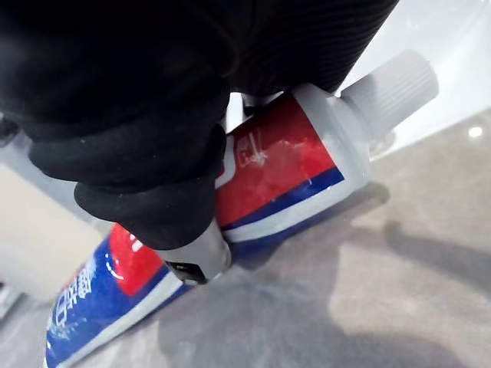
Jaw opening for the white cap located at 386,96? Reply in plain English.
Width-wise, the white cap located at 386,96 comes in at 26 millimeters.
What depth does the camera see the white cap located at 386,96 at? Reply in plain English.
Measured from the camera, the white cap located at 386,96 is 76 millimeters away.
